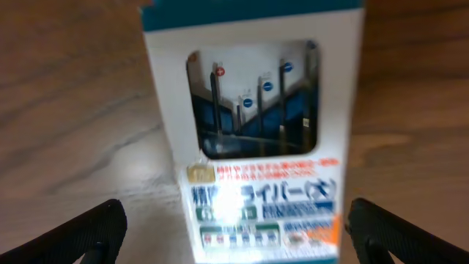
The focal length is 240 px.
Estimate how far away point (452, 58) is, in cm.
10.5
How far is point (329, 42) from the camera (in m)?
0.084
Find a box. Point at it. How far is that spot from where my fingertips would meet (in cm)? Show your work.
Where the fingertips would meet: at (231, 218), depth ≈ 9.5 cm
Box: at (254, 59), depth ≈ 10.1 cm
Ahead = object depth - fingertip depth = 10.1 - 9.5 = 0.6 cm
Right of the fingertips ≈ 1.0 cm
Down from the fingertips ≈ -6.5 cm
Distance = √(ahead² + right² + down²) = √(0.6² + 1.0² + (-6.5)²) = 6.6 cm
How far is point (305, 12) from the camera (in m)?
0.080
